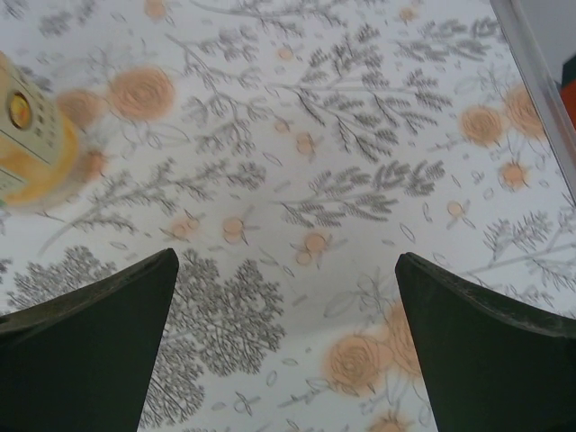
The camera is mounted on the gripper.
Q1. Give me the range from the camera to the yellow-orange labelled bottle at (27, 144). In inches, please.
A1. 6.1 inches

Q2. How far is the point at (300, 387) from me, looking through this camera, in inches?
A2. 7.2 inches

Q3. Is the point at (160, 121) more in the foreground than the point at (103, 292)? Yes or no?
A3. no

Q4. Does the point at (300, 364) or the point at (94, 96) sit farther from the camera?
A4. the point at (94, 96)

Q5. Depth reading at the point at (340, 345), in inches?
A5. 7.4 inches

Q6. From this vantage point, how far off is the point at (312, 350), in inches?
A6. 7.4 inches

